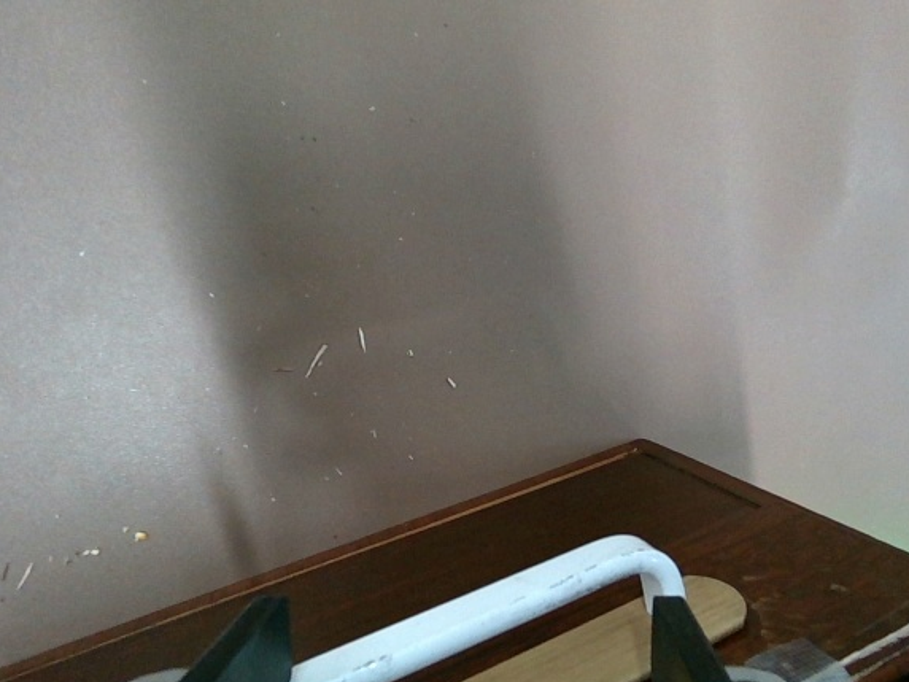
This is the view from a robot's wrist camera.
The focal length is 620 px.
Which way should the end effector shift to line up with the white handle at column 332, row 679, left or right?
Left
